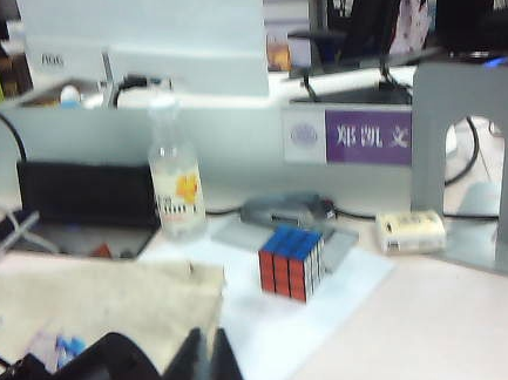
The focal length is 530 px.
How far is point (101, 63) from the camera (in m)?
1.006
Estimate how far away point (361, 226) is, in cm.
74.7
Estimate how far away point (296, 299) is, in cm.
61.5
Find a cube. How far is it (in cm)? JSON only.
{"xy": [290, 257], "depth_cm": 59.9}
